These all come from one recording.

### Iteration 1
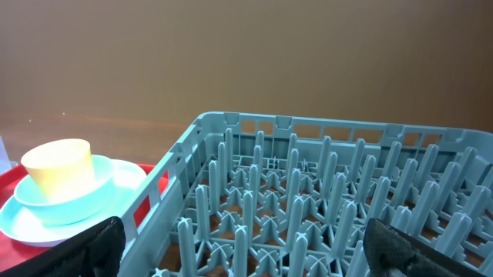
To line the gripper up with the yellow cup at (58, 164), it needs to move 23.0 cm left.
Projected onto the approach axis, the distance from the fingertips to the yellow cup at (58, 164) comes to 19.0 cm.

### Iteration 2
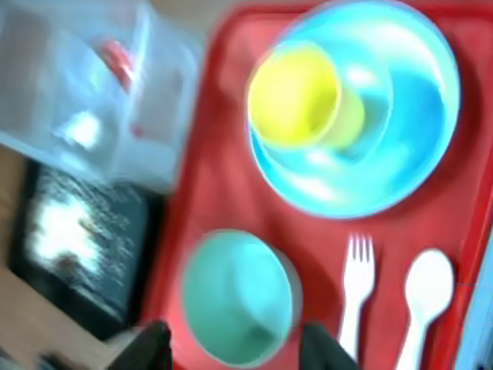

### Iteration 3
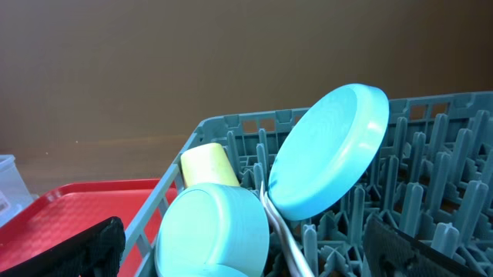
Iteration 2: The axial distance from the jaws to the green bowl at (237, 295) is 28.2 cm.
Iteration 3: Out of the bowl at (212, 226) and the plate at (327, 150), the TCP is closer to the bowl.
